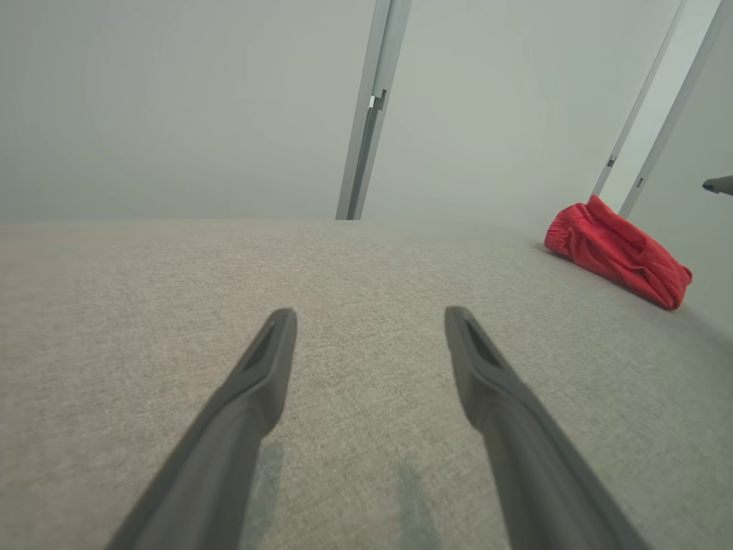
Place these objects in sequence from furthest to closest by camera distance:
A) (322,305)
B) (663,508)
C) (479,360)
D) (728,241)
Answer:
1. (728,241)
2. (322,305)
3. (663,508)
4. (479,360)

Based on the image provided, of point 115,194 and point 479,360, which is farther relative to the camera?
point 115,194

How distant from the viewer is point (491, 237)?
445mm

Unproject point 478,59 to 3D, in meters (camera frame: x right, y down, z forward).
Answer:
(0.225, -0.434, 0.761)

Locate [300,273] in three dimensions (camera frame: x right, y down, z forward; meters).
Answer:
(-0.042, 0.000, 0.238)

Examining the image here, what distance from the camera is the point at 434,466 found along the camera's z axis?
0.426 feet

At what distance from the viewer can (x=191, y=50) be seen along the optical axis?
1.648 ft

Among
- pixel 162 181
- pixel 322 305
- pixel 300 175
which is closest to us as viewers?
pixel 322 305

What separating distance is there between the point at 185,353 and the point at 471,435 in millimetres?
120

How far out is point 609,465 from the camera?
14.9 cm

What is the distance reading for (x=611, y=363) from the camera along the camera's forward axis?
22.5 centimetres

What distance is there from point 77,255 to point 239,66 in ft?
1.444

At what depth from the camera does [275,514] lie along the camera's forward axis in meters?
0.104

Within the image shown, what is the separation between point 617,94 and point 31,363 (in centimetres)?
135.2

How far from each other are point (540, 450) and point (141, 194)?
2.021 feet

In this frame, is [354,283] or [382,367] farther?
[354,283]

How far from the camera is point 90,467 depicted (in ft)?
0.340

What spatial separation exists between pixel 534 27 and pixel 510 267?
720 mm

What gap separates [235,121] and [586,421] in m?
0.584

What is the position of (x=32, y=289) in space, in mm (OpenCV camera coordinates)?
(-152, 7, 169)

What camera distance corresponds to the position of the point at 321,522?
0.344ft

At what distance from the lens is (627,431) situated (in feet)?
0.562

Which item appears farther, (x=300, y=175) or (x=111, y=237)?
(x=300, y=175)
